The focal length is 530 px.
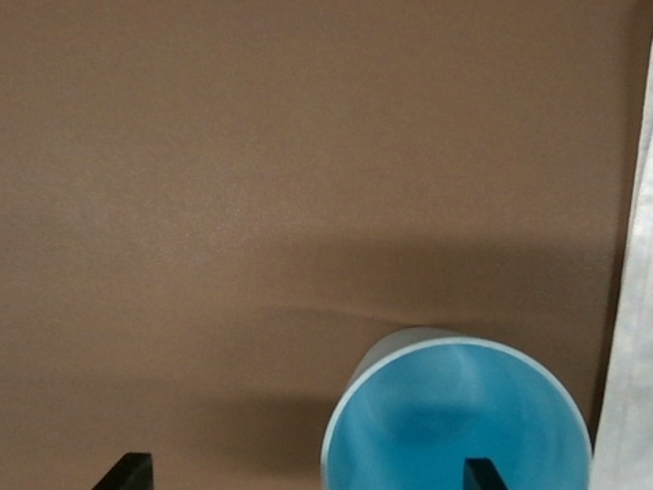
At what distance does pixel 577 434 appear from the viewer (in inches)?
6.17

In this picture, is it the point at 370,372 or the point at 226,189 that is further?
the point at 226,189

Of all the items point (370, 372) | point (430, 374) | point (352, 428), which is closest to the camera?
point (370, 372)

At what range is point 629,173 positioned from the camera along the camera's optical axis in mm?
221

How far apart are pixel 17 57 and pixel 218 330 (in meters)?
0.144

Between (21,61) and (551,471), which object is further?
(21,61)

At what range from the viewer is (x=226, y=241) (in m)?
0.228

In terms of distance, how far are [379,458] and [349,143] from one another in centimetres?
13.0

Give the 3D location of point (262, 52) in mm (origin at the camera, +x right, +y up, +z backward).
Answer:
(-27, 80, -228)

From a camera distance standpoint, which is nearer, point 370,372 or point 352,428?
point 370,372

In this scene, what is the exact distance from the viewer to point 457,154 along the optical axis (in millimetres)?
224

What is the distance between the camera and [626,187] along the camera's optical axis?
0.221m

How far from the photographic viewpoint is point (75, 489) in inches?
9.06

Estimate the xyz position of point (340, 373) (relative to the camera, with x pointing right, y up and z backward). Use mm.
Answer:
(6, -56, -226)

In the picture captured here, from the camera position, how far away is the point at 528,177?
223mm

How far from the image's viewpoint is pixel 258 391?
22.7 cm

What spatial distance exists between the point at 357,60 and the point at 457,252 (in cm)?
9.1

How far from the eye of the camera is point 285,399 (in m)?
0.227

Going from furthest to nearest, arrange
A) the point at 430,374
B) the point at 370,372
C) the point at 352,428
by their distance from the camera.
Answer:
the point at 430,374 → the point at 352,428 → the point at 370,372

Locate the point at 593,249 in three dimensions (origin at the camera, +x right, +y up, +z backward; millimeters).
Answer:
(114, -2, -222)

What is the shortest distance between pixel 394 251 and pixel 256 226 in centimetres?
6.0

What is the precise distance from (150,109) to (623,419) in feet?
0.797

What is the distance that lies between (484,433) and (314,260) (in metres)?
0.103
